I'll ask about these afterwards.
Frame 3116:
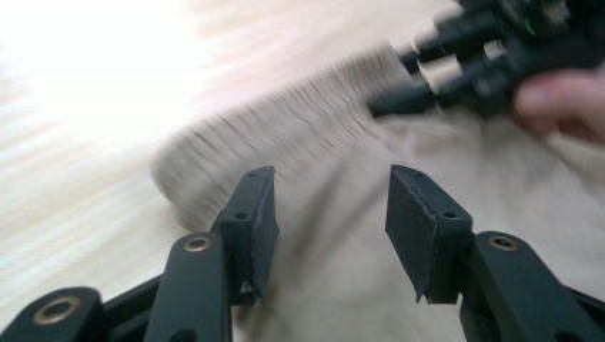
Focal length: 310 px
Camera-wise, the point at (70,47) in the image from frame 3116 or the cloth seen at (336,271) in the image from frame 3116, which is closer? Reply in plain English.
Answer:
The cloth seen at (336,271) in the image from frame 3116 is closer to the camera.
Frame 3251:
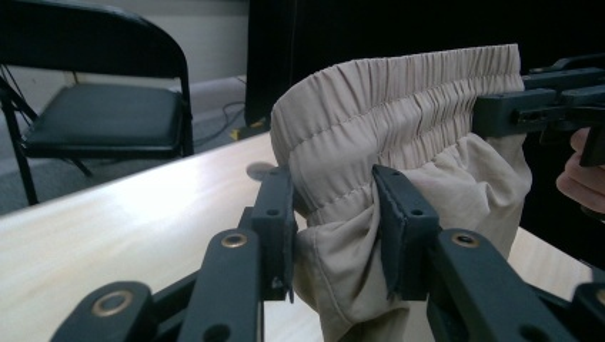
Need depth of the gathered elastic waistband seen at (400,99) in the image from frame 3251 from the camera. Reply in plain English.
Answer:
Roughly 14.2 cm.
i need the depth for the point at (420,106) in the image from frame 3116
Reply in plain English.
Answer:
Roughly 21.0 cm from the viewpoint.
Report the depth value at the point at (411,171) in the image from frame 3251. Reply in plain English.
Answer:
Its depth is about 13.3 cm.
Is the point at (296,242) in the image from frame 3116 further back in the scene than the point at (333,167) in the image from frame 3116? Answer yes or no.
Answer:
no
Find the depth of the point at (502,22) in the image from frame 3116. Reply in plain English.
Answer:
That's 18.9 cm.
